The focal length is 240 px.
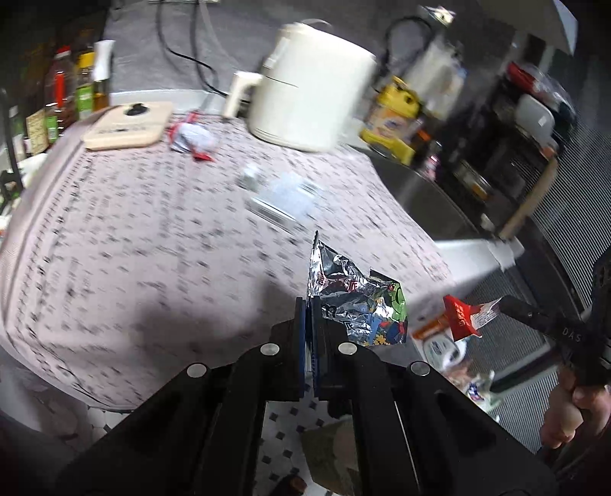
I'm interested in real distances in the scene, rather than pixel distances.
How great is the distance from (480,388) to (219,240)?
3.409 feet

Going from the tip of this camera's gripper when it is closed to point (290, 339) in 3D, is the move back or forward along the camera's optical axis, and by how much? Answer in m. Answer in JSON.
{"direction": "back", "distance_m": 0.047}

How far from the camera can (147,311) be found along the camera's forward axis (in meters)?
0.165

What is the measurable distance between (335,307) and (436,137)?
838 millimetres

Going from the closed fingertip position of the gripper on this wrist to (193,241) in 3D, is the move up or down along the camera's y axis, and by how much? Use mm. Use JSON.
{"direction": "up", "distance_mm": 38}

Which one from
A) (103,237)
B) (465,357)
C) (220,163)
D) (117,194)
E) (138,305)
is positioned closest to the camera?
(138,305)

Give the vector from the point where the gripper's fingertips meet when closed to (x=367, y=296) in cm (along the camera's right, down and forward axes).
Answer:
(3.9, -0.2, 1.2)

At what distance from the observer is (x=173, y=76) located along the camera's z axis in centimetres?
40.3

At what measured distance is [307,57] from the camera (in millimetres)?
311

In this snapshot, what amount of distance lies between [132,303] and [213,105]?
541mm

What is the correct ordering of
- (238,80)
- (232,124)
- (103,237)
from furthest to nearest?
1. (232,124)
2. (238,80)
3. (103,237)

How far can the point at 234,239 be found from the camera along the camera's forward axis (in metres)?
0.255

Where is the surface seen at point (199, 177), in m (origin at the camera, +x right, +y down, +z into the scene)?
(-0.153, -0.097, 0.306)

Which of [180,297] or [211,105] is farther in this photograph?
[211,105]

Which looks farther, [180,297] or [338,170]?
[338,170]

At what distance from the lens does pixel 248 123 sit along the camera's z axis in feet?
1.521

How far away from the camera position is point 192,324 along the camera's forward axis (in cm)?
17.5

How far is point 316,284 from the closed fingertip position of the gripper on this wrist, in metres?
0.014

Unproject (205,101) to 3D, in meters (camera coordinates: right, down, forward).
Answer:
(-0.256, -0.367, 0.484)

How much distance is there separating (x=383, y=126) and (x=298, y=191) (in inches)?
20.33

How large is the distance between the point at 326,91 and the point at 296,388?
1.462 ft

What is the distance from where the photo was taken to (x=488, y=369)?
2.137 feet

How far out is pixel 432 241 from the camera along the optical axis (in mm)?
394

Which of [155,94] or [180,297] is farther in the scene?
[155,94]

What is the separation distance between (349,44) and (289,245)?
36.9 cm

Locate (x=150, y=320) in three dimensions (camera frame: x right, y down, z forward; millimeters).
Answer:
(-132, 65, 161)

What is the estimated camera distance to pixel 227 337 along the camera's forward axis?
0.179 m
